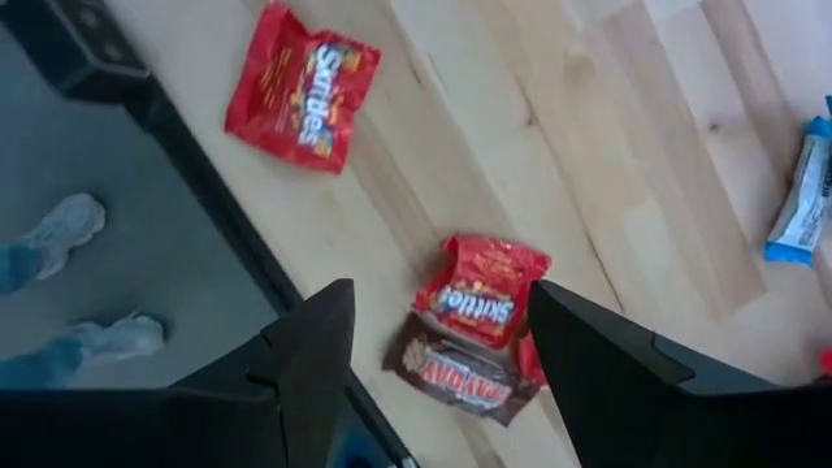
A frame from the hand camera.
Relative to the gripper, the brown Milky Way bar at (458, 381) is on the right.
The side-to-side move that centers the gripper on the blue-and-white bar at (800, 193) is 9.3 inches right.
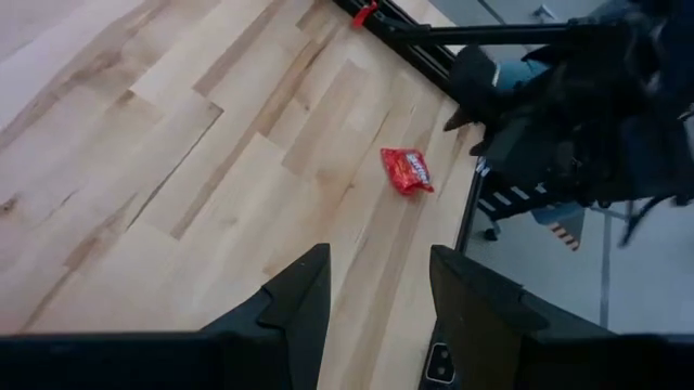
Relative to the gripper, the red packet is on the right.
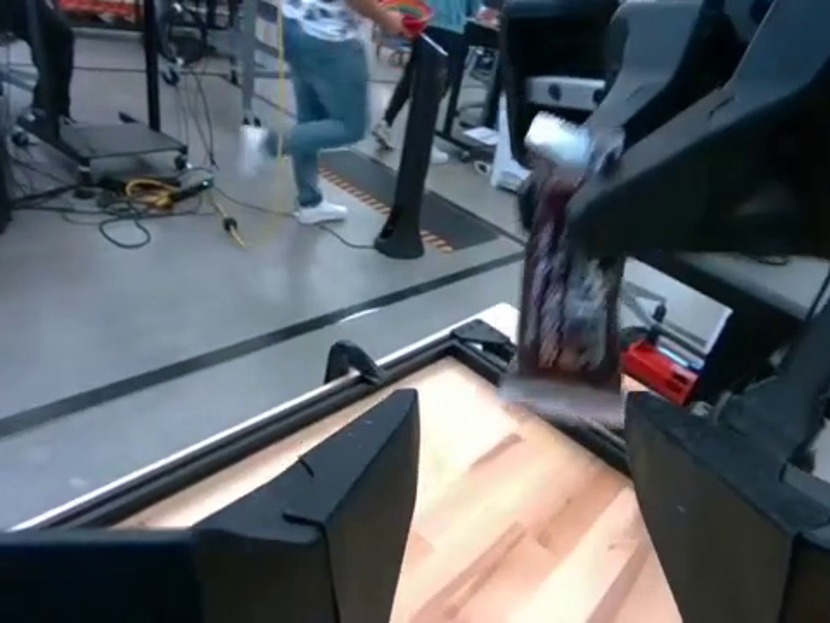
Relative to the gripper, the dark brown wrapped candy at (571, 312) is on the right.
